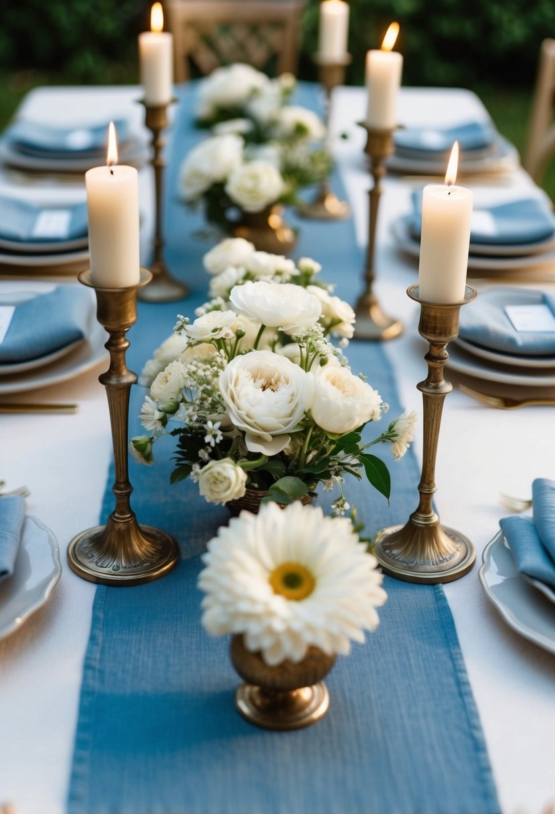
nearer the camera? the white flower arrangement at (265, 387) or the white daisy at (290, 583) The white daisy.
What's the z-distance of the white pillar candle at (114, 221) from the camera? 1282 mm.
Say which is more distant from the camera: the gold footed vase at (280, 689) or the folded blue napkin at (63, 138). The folded blue napkin.
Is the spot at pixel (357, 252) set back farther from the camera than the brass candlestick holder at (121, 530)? Yes.
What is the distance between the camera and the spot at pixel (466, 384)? 1692 mm.
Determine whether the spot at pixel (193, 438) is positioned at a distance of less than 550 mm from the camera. No.
